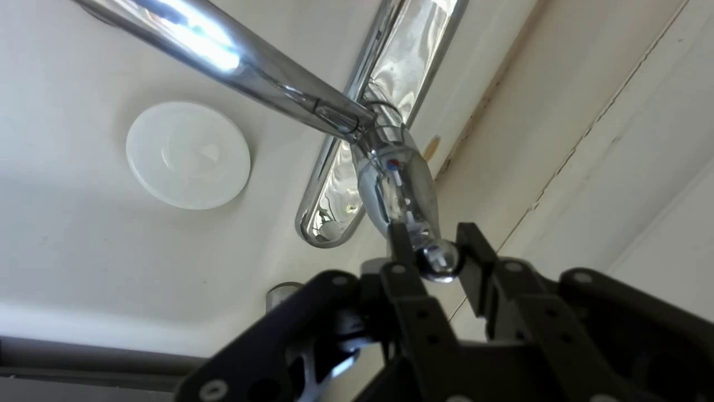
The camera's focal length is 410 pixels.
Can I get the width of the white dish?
about 13.9 cm
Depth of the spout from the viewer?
about 18.4 cm
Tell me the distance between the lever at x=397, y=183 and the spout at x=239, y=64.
about 10.4 cm
